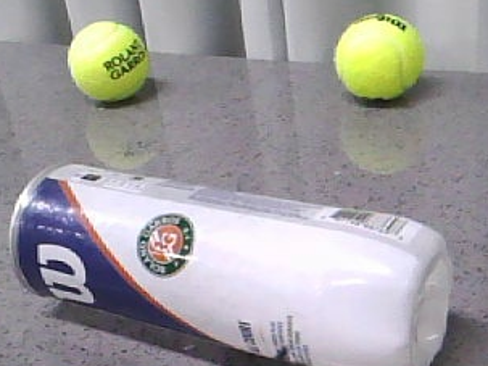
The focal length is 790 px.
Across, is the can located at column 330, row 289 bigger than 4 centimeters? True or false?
True
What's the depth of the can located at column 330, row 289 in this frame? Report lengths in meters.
I'd say 0.314 meters.
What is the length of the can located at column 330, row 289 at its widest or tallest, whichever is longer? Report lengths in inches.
Best guess, 8.3 inches.
